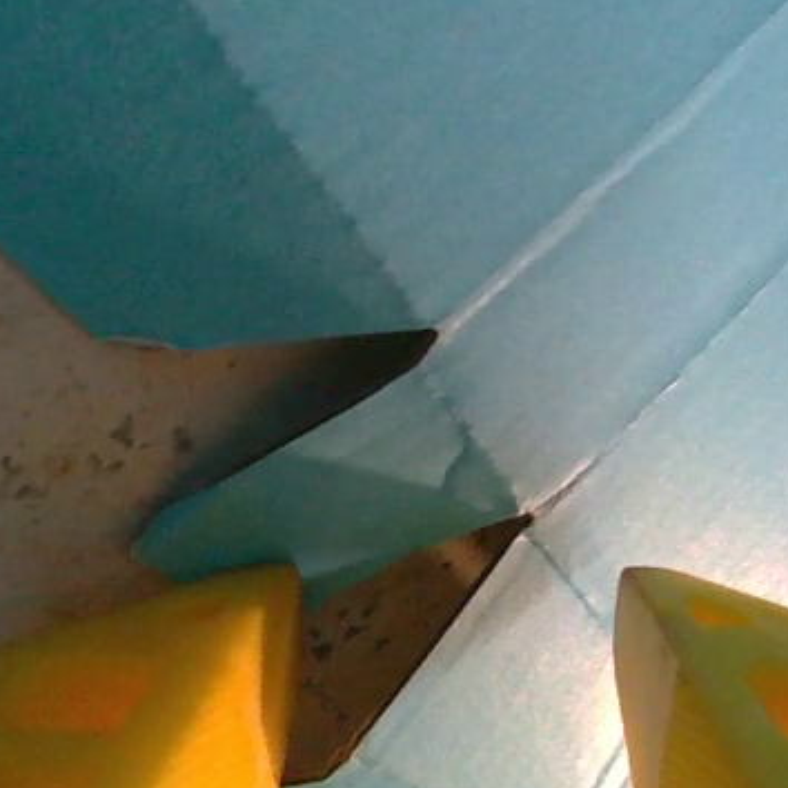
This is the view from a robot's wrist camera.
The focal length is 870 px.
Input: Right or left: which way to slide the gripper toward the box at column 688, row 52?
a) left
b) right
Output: b
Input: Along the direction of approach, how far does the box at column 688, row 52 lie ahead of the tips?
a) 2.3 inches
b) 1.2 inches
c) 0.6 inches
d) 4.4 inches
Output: b
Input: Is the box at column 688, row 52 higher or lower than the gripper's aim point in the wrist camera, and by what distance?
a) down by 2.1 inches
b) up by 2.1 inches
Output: b
